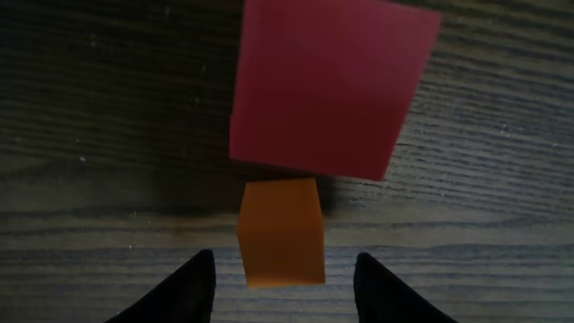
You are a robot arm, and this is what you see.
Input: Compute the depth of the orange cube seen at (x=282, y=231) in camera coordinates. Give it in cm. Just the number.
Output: 8.5
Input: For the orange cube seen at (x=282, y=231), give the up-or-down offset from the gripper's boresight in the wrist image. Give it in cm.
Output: up 1.9
